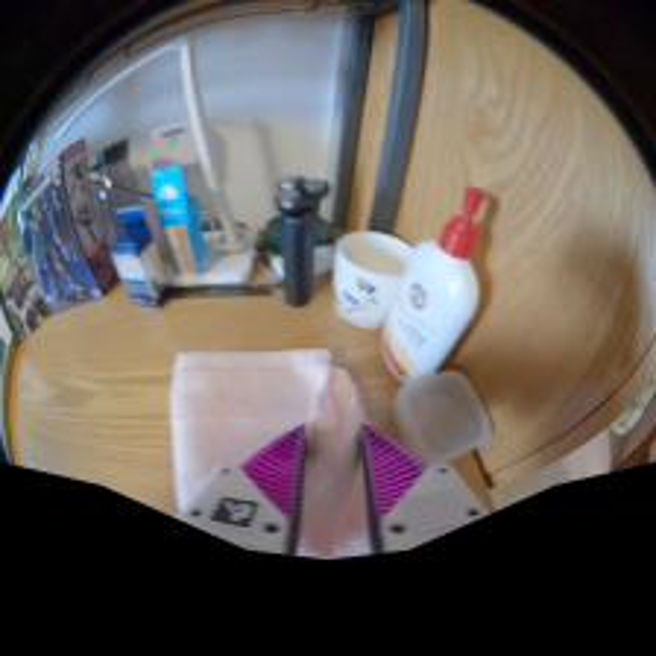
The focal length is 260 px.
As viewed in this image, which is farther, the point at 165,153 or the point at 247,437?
the point at 165,153

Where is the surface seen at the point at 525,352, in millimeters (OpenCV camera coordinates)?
(159, 21, 160)

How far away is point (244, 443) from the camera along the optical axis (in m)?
0.176

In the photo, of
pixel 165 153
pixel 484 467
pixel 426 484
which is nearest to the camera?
pixel 426 484

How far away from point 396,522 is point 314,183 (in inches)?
10.43

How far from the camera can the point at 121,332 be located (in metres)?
0.280

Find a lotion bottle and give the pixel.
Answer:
(443, 288)

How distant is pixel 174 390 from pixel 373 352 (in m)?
0.218

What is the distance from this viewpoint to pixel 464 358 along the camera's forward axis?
0.238 meters

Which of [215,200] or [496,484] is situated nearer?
[496,484]

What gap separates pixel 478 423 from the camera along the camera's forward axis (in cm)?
19.6

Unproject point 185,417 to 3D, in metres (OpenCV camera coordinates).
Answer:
(-0.116, 0.074, 0.176)

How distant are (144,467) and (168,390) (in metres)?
0.094

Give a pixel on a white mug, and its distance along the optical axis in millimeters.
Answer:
(370, 279), 254 millimeters

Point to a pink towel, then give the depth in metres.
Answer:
(259, 411), 0.197 metres

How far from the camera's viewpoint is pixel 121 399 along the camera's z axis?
0.710ft

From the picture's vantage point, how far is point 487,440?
184 mm

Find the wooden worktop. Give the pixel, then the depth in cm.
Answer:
(118,367), 24.4 cm

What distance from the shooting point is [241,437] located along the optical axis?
0.179 metres

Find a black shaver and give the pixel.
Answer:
[297, 235]

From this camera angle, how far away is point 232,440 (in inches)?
6.89

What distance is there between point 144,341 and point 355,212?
0.420 meters
